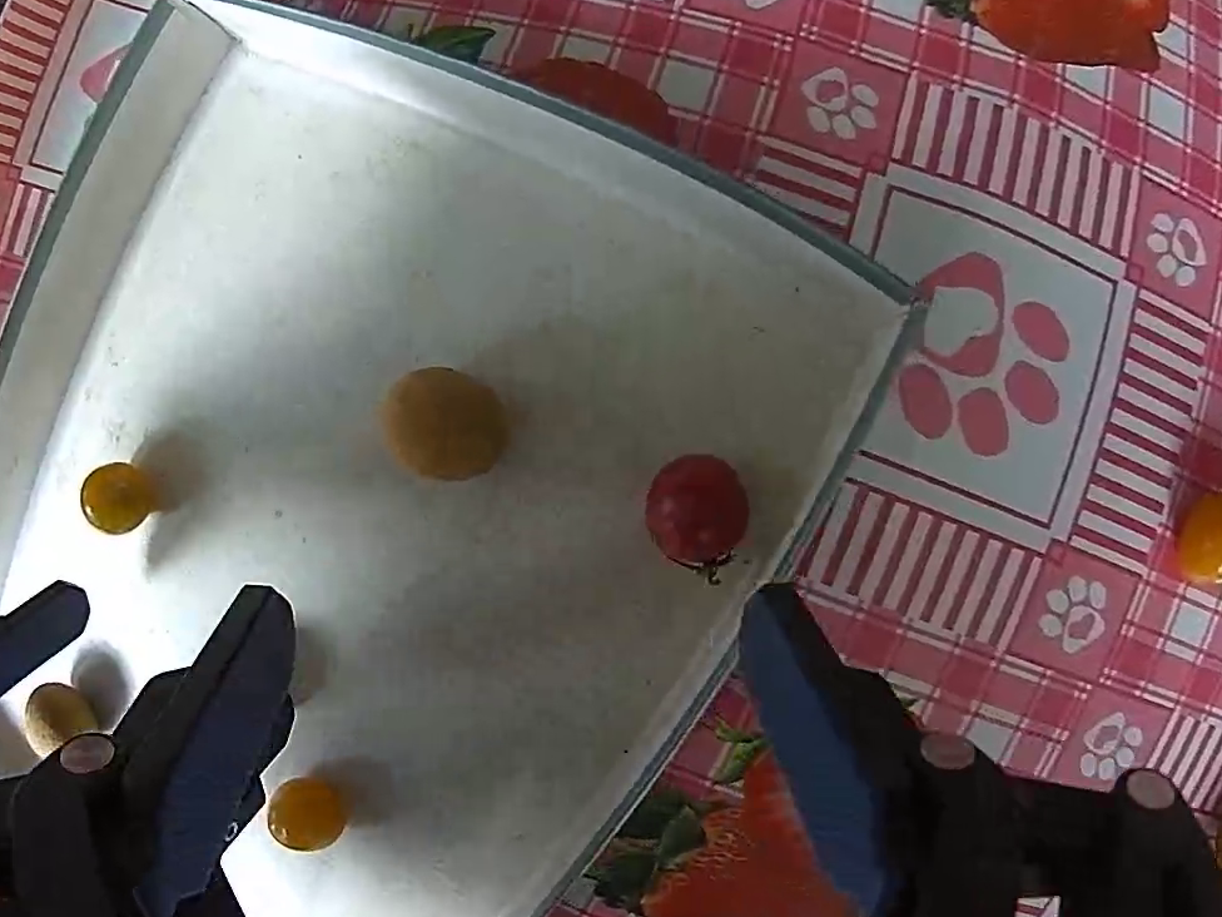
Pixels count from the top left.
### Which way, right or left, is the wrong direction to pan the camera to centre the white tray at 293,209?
right

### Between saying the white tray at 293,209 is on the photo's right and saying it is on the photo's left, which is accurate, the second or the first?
the second

